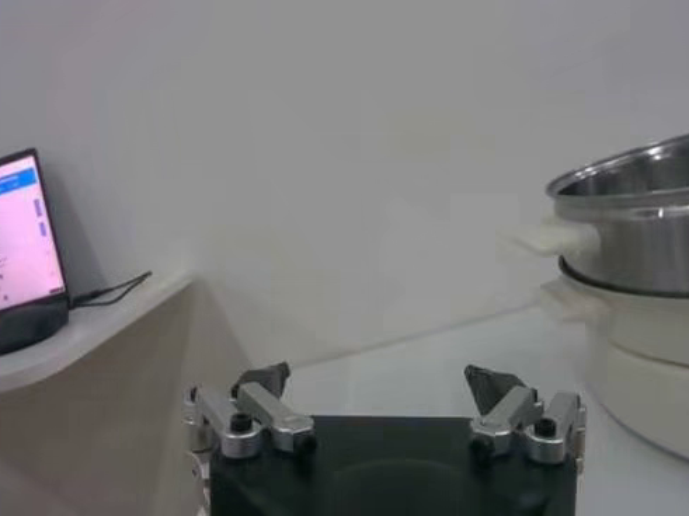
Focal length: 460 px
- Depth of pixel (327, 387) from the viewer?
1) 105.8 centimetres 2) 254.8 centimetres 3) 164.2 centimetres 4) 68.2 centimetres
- 4)
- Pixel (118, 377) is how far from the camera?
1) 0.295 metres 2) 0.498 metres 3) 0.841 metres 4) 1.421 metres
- 3)
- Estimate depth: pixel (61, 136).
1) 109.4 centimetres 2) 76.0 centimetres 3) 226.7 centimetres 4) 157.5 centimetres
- 2)
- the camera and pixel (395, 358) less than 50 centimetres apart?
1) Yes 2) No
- 2)
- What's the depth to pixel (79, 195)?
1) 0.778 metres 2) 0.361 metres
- 1)
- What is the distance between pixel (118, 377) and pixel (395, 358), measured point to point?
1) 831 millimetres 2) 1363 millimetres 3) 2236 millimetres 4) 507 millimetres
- 4)
